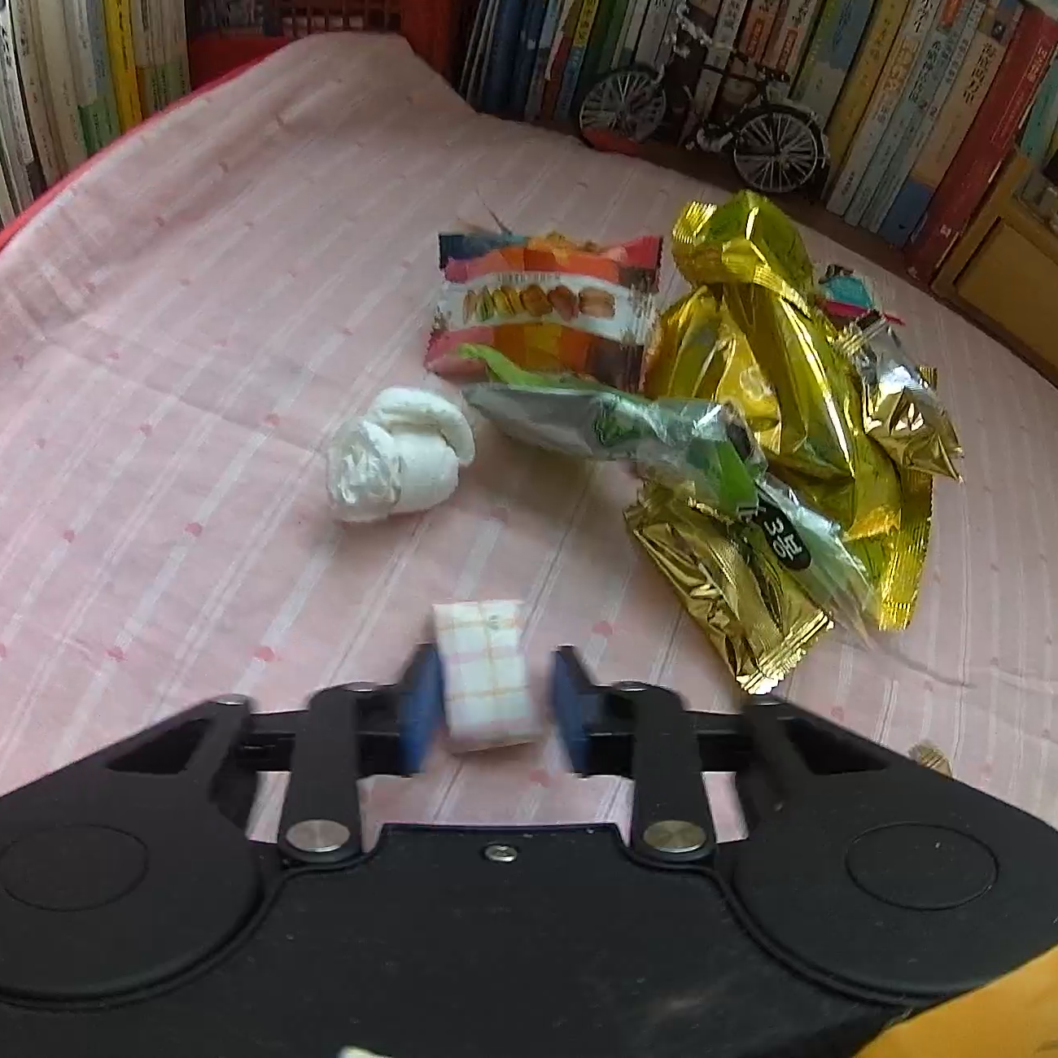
> Is the crumpled white tissue wider than 63 mm in width? True or false?
False.
> To get to the orange snack bag near [544, 306], does the crumpled white tissue need to travel up or down in the frame?
up
> Which side of the image would the orange snack bag near [544, 306] move toward on its way to the pink striped cloth near [97, 391], the left or the right?
left
> How far should the crumpled white tissue near [398, 465] move left/right, up/down and forward/back, in the camera's frame, to reach where the pink striped cloth near [97, 391] is? [millimeters]
left by 131 / up by 35 / forward by 27
